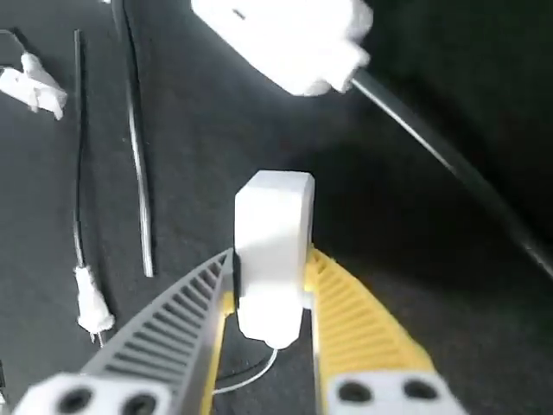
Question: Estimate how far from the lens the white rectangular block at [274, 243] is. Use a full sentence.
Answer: From the viewpoint of this photo, the white rectangular block at [274, 243] is 12.5 cm away.

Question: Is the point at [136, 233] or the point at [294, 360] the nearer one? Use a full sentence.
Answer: Comparing how far the point at [136, 233] and the point at [294, 360] are from the camera, the nearer is the point at [294, 360].

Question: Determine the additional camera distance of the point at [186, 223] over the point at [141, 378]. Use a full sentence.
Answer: The depth of the point at [186, 223] exceeds that of the point at [141, 378] by 13.5 cm.

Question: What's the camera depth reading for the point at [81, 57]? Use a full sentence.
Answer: Along the camera's viewing axis, the point at [81, 57] is 24.4 cm out.

